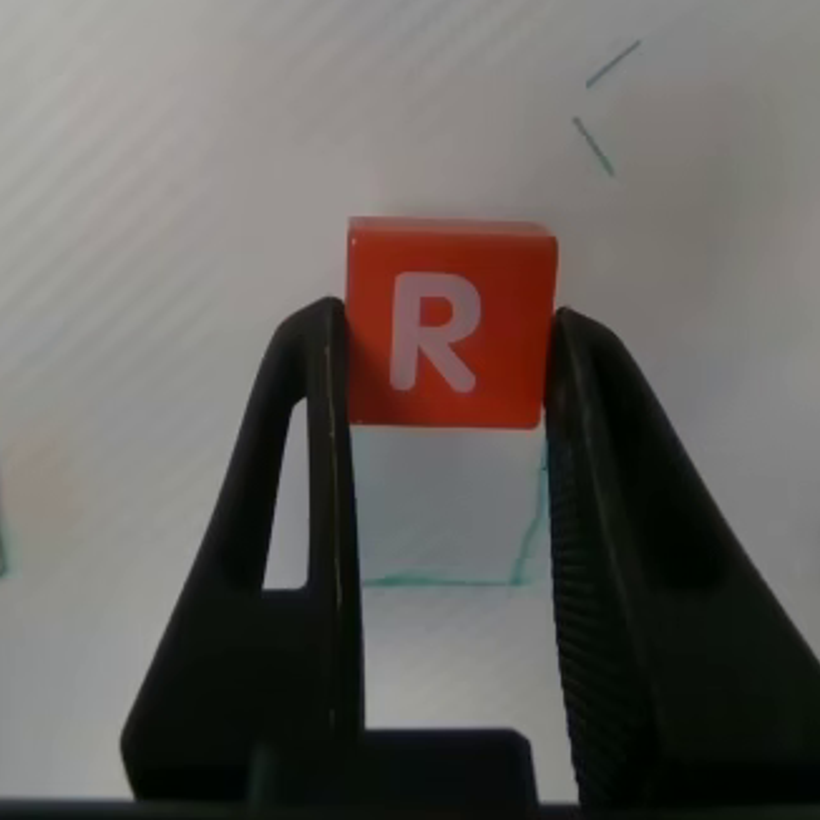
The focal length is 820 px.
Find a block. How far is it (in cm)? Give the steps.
Location: (448, 277)
Edge pixels: (452, 220), (452, 426)
Size in the image = 426 − 220 = 206 px
Physical size ≈ 3.1 cm
Distance from the camera = focal length × physical size ÷ size in the image = 820 × 3.1 ÷ 206 = 12.3 cm
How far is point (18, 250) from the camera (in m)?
0.150
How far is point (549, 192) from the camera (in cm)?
15.0
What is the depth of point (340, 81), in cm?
14.3
